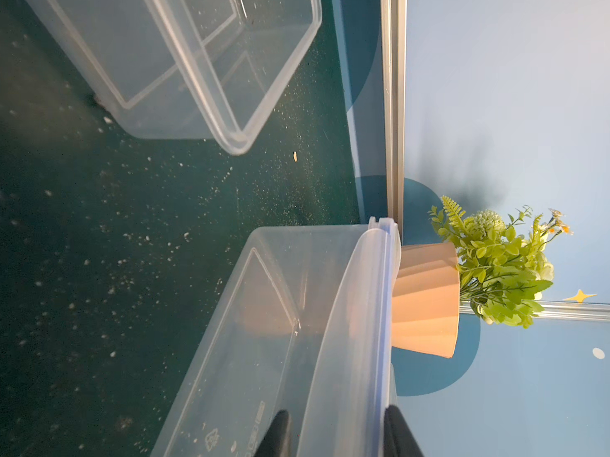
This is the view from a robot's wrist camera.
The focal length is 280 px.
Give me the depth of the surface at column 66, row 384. Approximately 8.7 centimeters.
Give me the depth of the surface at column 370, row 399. Approximately 7.9 centimeters.
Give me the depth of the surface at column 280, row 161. Approximately 21.7 centimeters.
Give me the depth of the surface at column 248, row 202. Approximately 17.7 centimeters.
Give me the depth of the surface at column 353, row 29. Approximately 36.7 centimeters.
